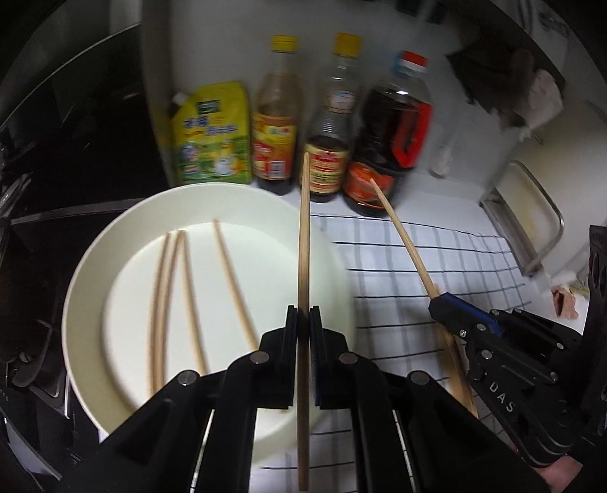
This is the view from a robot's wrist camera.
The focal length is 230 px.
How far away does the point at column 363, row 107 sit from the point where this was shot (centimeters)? About 25.2 cm.
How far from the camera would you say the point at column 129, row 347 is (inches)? About 7.1 in.
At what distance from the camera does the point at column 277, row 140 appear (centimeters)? About 27.4 cm.
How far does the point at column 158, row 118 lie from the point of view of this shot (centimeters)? About 23.4 cm.
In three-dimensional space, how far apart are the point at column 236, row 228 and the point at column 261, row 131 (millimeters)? About 132 mm.
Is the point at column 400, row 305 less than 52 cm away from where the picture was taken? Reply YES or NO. YES.
